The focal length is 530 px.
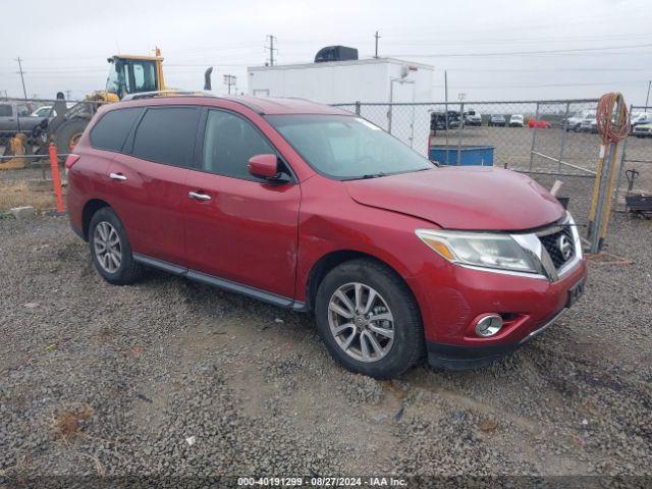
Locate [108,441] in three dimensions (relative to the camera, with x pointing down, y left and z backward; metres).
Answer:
(1.06, 1.17, -2.84)

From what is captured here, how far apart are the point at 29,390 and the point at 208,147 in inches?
82.7

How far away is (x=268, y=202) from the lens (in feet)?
11.9

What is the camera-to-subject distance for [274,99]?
4.54m

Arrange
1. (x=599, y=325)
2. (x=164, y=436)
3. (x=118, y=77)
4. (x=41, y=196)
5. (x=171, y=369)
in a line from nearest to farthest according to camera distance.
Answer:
(x=164, y=436)
(x=171, y=369)
(x=599, y=325)
(x=41, y=196)
(x=118, y=77)

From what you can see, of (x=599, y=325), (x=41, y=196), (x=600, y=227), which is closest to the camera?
(x=599, y=325)

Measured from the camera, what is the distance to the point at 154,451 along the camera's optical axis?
9.11 ft

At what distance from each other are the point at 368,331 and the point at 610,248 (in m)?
4.84

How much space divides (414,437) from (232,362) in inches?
55.2

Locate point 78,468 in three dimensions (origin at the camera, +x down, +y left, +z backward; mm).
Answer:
(1127, 1246, -2654)

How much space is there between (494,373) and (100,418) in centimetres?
247

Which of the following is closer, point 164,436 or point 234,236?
point 164,436

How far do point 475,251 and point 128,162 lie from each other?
321 cm

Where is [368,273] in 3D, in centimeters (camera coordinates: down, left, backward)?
(18, -26, -319)

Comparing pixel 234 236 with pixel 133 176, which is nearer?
pixel 234 236

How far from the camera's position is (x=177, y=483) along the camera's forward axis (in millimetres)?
2559

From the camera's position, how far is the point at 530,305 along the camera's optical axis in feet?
9.63

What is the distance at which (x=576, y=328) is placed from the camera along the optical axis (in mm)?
4219

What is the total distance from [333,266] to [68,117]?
48.6ft

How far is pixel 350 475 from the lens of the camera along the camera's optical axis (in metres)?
2.61

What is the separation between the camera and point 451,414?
307 centimetres

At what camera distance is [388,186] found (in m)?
3.34

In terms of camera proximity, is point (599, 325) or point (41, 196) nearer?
point (599, 325)
